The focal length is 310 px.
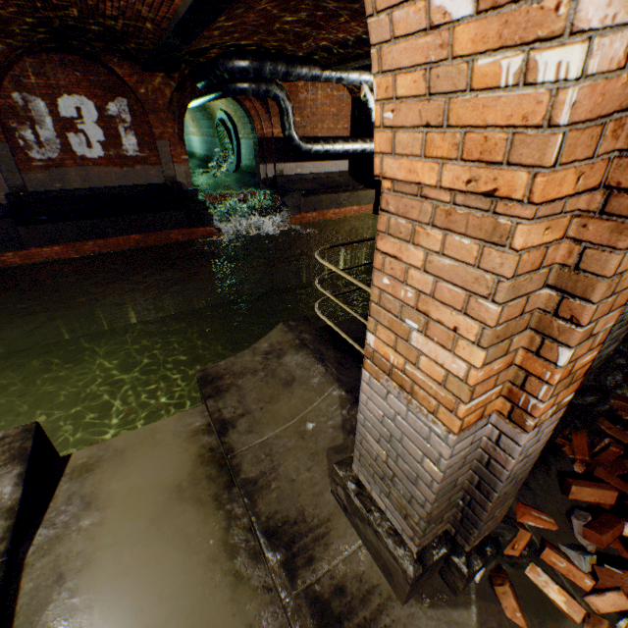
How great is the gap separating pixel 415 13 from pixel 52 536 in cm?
402

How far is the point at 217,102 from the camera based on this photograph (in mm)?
18016

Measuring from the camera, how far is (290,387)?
3.65 m

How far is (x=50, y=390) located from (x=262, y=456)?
11.5 metres

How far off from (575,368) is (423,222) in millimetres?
895

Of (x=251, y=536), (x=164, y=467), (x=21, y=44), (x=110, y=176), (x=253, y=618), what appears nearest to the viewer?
(x=253, y=618)

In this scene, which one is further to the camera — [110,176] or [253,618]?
[110,176]

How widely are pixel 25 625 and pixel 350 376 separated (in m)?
3.06

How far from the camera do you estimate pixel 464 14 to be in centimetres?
84

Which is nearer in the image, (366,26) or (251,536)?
(251,536)

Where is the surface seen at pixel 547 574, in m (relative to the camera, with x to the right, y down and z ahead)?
(1.53, 1.71, 2.06)

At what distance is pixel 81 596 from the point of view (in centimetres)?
223

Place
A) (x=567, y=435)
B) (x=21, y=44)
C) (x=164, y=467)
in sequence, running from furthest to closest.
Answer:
(x=21, y=44) > (x=164, y=467) > (x=567, y=435)

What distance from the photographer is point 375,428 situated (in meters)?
1.98

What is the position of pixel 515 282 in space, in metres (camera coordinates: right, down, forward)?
(0.67, -0.11, 1.05)

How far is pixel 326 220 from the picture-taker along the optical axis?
15.4m

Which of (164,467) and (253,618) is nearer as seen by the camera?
(253,618)

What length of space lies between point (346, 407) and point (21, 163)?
1437 centimetres

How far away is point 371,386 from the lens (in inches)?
74.7

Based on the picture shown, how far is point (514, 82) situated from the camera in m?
0.81

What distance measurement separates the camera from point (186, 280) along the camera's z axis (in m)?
13.3

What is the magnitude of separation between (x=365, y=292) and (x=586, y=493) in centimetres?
1484

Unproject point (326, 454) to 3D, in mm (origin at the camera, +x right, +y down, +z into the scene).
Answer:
(115, 1316, 2934)
